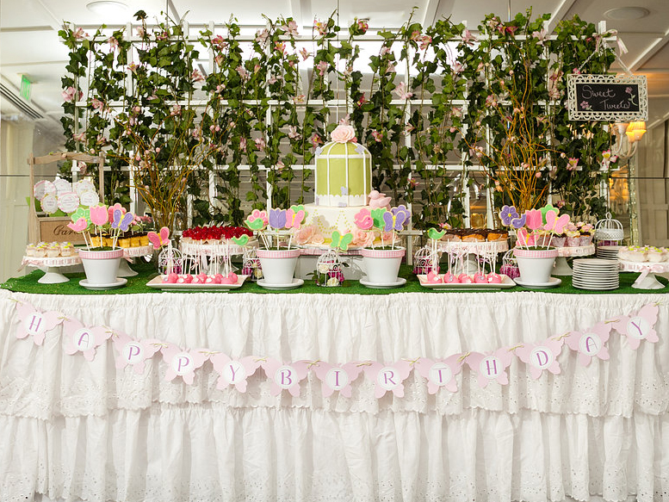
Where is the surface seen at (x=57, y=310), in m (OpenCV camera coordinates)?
(-1.12, 0.24, 2.47)

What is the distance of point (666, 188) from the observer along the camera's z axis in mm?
3577

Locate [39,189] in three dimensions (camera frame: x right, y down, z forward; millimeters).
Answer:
(-1408, -291, 2902)

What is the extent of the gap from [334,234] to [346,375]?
0.58 metres

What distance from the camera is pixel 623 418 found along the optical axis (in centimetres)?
245

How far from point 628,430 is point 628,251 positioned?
762 mm

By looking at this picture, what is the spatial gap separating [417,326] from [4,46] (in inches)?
112

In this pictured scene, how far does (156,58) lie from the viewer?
346 centimetres

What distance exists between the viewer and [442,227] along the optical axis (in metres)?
3.20

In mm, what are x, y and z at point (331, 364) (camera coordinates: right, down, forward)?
(-10, 451, 2414)

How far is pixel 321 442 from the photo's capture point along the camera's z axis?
8.08ft

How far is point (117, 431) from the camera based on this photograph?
2486 millimetres

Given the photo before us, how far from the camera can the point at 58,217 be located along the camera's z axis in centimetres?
305

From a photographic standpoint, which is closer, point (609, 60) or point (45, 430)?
point (45, 430)

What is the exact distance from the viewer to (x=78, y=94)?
3.51m

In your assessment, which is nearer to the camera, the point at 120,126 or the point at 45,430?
the point at 45,430

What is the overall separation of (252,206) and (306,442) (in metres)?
1.52

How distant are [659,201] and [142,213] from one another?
306cm

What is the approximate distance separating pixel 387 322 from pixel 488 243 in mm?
659

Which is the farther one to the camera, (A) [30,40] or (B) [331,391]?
(A) [30,40]

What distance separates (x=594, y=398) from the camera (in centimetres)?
241
